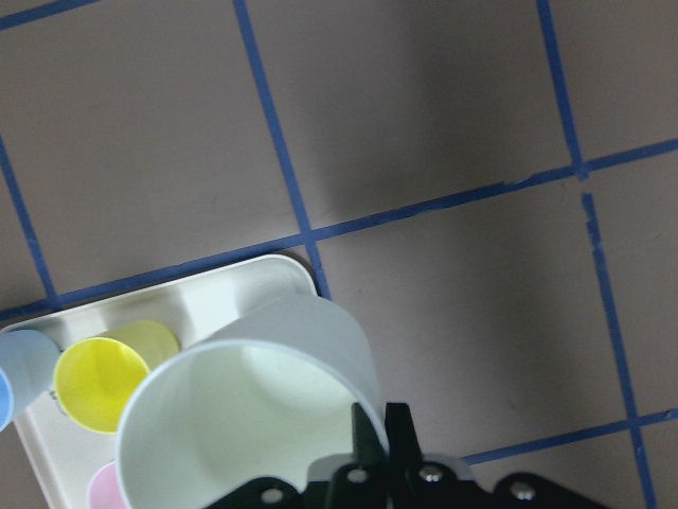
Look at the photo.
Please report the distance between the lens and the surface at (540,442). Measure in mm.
451 mm
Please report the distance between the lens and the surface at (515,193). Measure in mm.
419 mm
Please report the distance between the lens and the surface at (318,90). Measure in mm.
411 mm
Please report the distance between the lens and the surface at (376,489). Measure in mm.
108 mm
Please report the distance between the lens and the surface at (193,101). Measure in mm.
415 mm
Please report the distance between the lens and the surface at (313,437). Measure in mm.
211 mm
